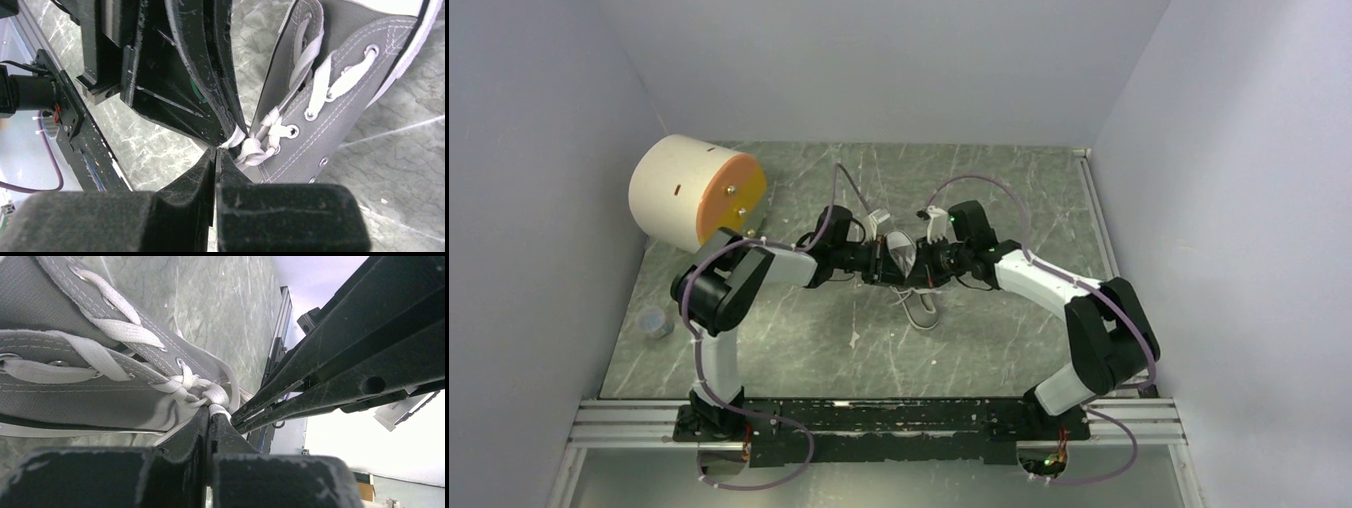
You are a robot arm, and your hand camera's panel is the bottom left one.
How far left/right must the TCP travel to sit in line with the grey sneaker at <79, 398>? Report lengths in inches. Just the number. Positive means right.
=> -2.5
